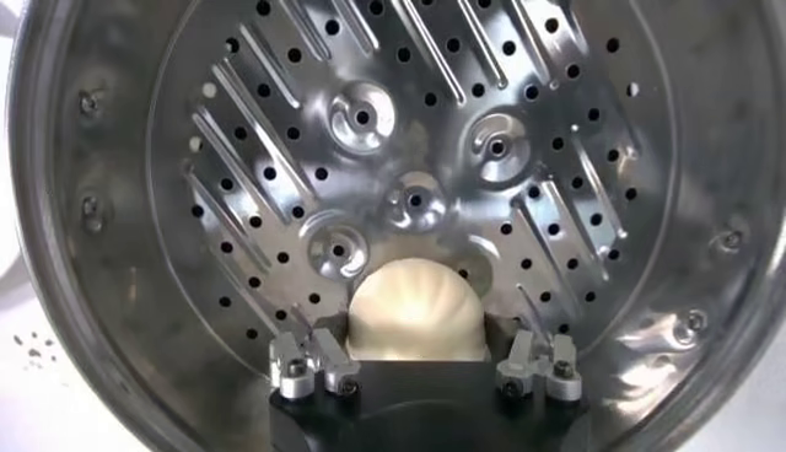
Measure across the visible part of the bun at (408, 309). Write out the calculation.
Physical size ≈ 7.7 cm
Edges: (349, 309), (483, 309)
Apparent size = 483 - 349 = 134 px
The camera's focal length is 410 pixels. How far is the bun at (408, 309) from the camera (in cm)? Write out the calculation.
Distance = focal length · physical size / apparent size = 410 · 7.7 / 134 = 23.6 cm
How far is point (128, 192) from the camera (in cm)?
19.9
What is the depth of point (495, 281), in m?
0.234
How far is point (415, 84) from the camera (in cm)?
20.4
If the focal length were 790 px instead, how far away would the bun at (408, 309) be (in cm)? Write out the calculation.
Distance = focal length · physical size / apparent size = 790 · 7.7 / 134 = 45.4 cm
